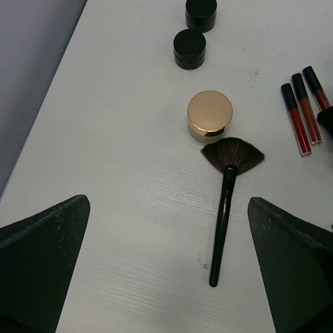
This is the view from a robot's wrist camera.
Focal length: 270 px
Estimate the distance from the camera to the tan compact at (209, 114). Tell me briefly. Answer: 32.5 cm from the camera.
Please report the distance between the lens and the black fan brush at (226, 187). Tell me briefly. Answer: Roughly 33.7 cm.
Is it the spot at (119, 168) or the spot at (291, 230) that's farther from the camera? Answer in a sentence. Answer: The spot at (119, 168) is further.
Could you check which is nearer to the camera, the spot at (276, 166) or the spot at (14, 156)? Tell me briefly. Answer: Closer: the spot at (276, 166)
